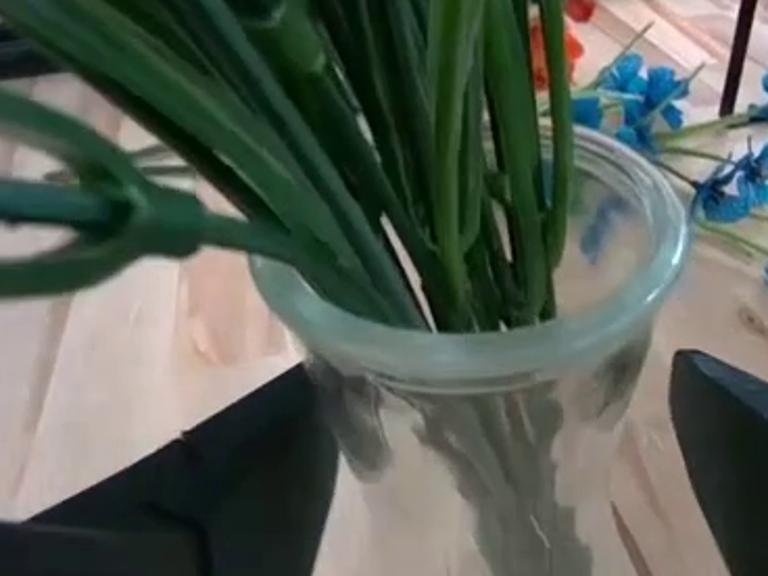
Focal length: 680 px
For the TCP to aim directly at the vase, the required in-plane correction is 0.1 inches left and 0.9 inches down.
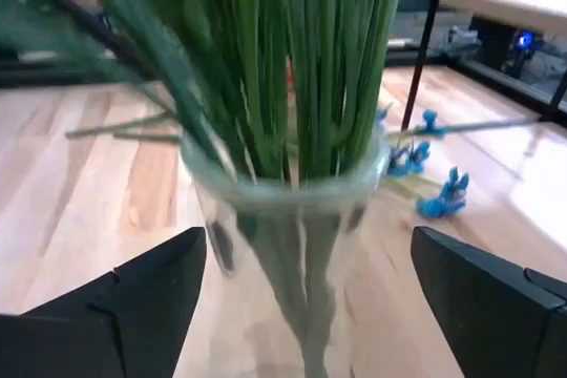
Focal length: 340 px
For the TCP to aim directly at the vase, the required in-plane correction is 0.6 inches left and 3.5 inches down.
